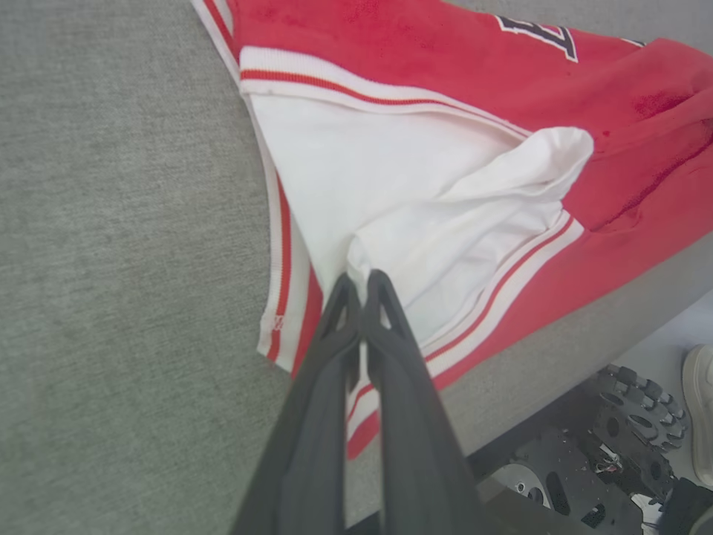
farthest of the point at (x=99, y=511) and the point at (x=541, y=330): point at (x=541, y=330)
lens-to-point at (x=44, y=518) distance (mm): 120
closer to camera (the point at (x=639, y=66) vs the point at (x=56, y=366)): point at (x=56, y=366)
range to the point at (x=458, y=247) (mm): 155
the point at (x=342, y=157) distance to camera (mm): 152
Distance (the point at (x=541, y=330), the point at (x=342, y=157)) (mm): 147
